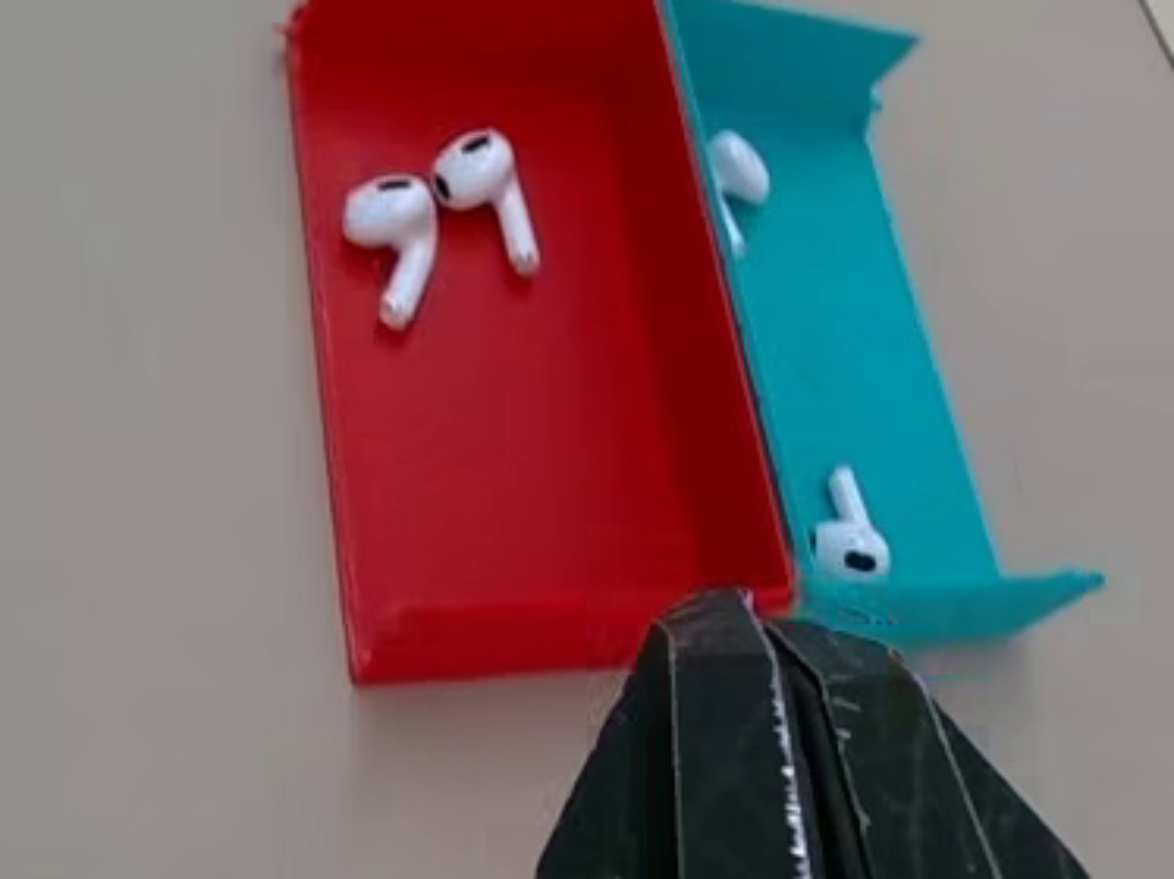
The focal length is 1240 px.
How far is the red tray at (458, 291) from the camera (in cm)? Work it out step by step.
Real size ≈ 8.1 cm
Edges: (316, 307), (716, 263)
Size in the image = √((716 − 316)² + (307 − 263)²) = 402 px
Depth = focal length × real size / size in the image = 1240 × 8.1 / 402 = 25.0 cm
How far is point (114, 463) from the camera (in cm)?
21.7
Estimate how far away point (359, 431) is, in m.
0.24
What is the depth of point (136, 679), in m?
0.20
